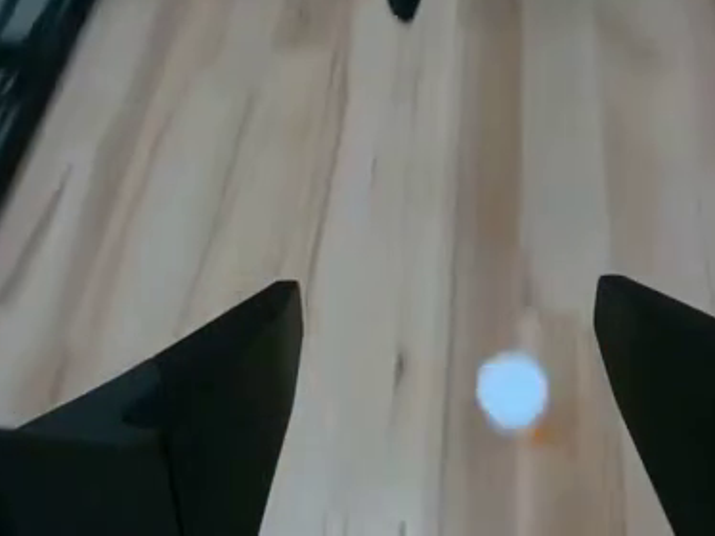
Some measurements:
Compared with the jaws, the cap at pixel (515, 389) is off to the right.
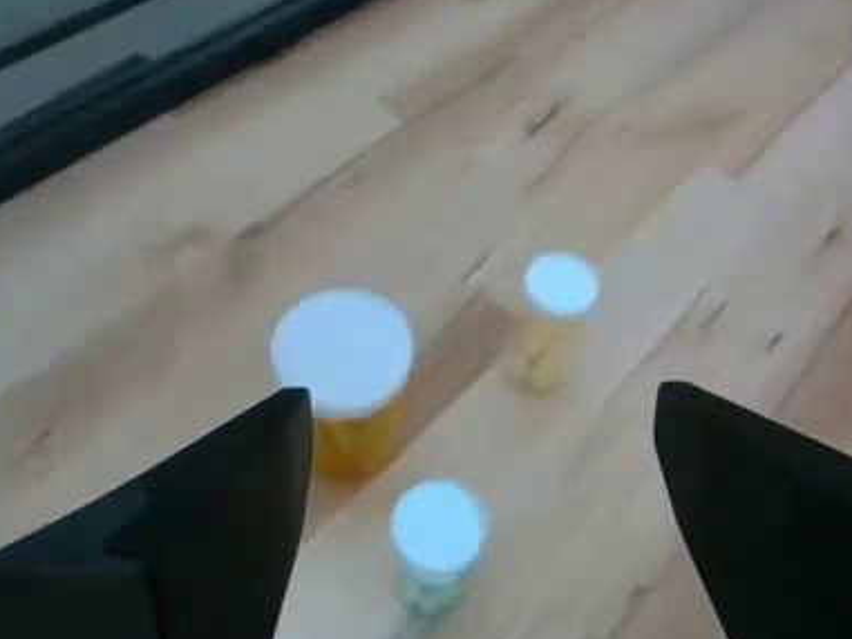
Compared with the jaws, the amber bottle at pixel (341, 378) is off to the left.
